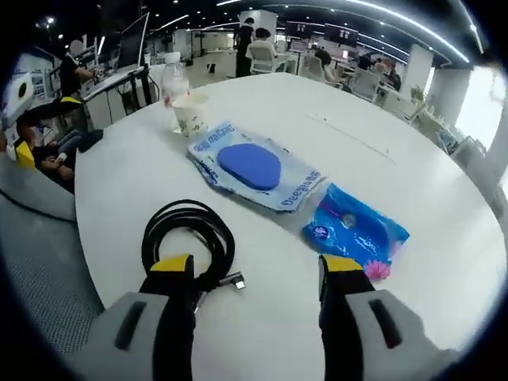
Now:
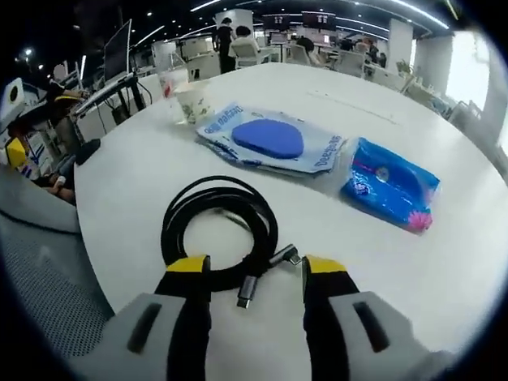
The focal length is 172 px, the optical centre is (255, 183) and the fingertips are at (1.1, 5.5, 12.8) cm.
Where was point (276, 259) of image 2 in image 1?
[225, 281]
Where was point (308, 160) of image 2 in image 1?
[279, 196]
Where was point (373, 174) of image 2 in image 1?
[339, 220]
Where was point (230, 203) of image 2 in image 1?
[199, 225]
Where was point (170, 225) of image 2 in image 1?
[149, 235]
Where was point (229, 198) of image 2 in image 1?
[199, 221]
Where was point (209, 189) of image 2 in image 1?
[184, 209]
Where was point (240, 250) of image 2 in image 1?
[201, 265]
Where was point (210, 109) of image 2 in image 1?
[203, 125]
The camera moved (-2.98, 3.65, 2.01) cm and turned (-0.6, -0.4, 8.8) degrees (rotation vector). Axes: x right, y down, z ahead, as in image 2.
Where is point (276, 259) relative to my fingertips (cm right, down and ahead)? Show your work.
Same point in image 1: (225, 281)
Lens distortion: too large to triangulate
Depth ~ 12.2 cm
Right of the camera ~ 1.6 cm
Down from the camera ~ 5.9 cm
Offset = (right, down, depth) - fingertips = (1.6, 5.9, 12.2) - (1.1, 5.5, 12.8) = (0.5, 0.4, -0.6) cm
Would closing now pinch that exact spot? yes
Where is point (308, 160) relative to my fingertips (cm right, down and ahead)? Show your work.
Same point in image 1: (279, 196)
Lens distortion: small
Without the rotation = (279, 196) rotated by (0.6, 0.4, -8.8) degrees = (282, 190)
Parallax in y = 190 - 160 = 30 px
Pixels from centre = 190 - 183 = 7 px
Depth = (focal length * move down - pixels from centre * move ahead) / parallax = (172 * 3.65 - 7 * 2.01) / 30 = (627.8 - 14.07) / 30 = 613.73 / 30 = 20.5 cm
Right of the camera ~ 6.6 cm
Down from the camera ~ -2.8 cm
Offset = (right, down, depth) - fingertips = (6.6, -2.8, 20.5) - (1.1, 5.5, 12.8) = (5.5, -8.3, 7.7) cm
Would closing now pinch that exact spot? no
